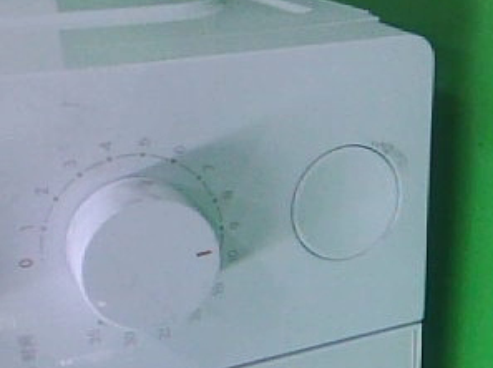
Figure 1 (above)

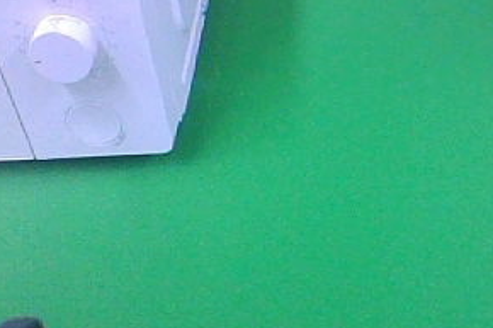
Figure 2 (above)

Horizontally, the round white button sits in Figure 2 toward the left.
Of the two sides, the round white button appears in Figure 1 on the right.
